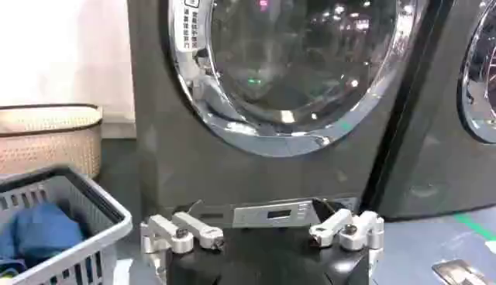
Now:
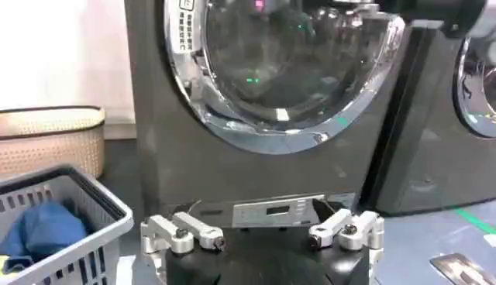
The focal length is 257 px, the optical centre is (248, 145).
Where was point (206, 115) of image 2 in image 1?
[207, 116]
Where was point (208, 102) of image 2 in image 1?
[210, 102]
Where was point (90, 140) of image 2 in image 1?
[87, 139]
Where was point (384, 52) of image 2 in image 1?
[389, 56]
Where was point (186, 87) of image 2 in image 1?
[188, 86]
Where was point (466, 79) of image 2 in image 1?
[470, 85]
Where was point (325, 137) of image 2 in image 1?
[327, 141]
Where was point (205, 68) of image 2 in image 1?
[208, 67]
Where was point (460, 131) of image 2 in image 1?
[462, 136]
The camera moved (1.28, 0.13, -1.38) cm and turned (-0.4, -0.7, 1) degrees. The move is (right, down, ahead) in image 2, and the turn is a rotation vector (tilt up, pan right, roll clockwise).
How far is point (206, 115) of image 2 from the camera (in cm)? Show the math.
In image 1: (207, 116)
Lens distortion: small
With the camera's turn undone = (207, 116) rotated by (0.4, 0.7, -1) degrees = (210, 115)
Parallax in x = 210 − 206 = 4 px, too small to triangulate
Depth ≈ 55.0 cm
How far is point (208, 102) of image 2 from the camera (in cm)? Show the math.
In image 1: (210, 102)
Lens distortion: small
With the camera's turn undone = (210, 102) rotated by (0.4, 0.7, -1) degrees = (212, 101)
Parallax in x = 212 − 208 = 4 px, too small to triangulate
Depth ≈ 53.8 cm
